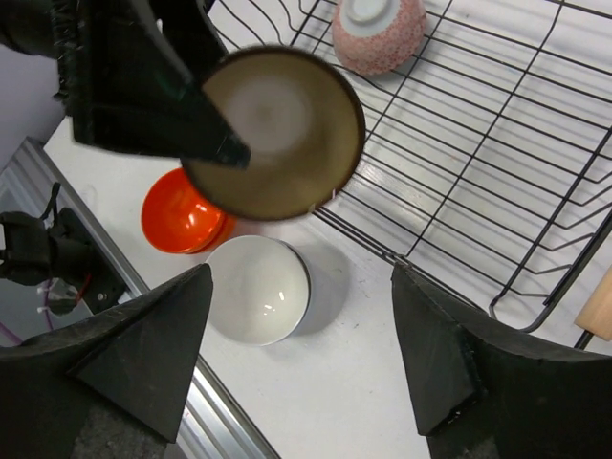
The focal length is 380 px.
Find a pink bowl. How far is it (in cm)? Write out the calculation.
Location: (382, 38)
Endpoints: (333, 38), (422, 38)
Span in the image = 422 - 333 = 89 px
Actual span: about 10.4 cm
Depth = focal length * actual span / span in the image = 380 * 10.4 / 89 = 44.4 cm
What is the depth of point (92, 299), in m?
0.577
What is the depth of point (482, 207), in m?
0.410
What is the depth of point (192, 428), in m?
0.492
